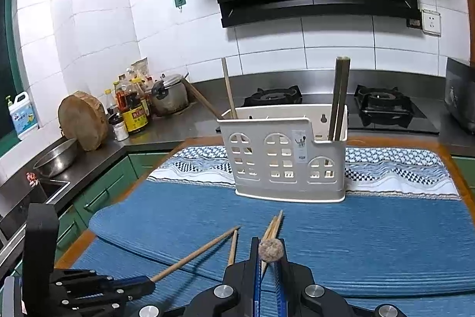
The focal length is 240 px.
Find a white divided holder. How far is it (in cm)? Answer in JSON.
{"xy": [283, 157], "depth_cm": 34.9}
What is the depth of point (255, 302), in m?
0.08
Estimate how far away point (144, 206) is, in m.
0.44
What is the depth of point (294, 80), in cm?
104.6
